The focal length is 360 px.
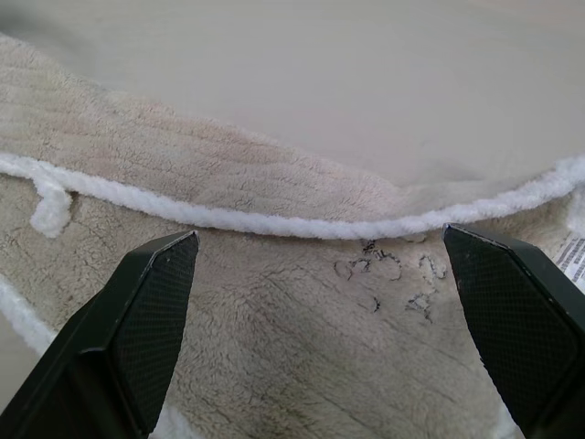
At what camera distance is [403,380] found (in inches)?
4.35

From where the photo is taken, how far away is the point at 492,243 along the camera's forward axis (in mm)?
80

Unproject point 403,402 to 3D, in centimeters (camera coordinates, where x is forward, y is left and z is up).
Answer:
(10.7, -3.5, -5.5)

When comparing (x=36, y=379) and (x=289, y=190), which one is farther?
(x=289, y=190)

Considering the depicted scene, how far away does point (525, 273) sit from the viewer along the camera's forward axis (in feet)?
0.225

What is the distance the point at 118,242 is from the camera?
135mm

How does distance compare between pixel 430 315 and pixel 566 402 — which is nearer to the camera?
pixel 566 402

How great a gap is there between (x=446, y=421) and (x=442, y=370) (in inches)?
0.55

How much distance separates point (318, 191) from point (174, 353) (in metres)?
0.097

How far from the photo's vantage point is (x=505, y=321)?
74 mm

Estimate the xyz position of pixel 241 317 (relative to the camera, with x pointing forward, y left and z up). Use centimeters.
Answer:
(12.1, 1.5, -3.3)

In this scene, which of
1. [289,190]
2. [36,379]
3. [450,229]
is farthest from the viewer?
[289,190]

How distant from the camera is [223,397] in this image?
0.356 feet

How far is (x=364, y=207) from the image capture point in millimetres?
154

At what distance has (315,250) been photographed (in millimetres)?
135

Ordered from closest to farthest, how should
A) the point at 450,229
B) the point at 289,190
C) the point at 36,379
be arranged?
the point at 36,379 → the point at 450,229 → the point at 289,190

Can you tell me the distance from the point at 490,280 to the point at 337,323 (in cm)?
5.3

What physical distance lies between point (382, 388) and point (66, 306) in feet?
0.356

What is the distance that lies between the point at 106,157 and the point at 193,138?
1.56 inches

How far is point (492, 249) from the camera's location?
3.13 inches

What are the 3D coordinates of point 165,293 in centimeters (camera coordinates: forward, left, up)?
(7.9, 2.7, -1.6)

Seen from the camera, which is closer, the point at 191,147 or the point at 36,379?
the point at 36,379

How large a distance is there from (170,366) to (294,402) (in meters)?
0.046
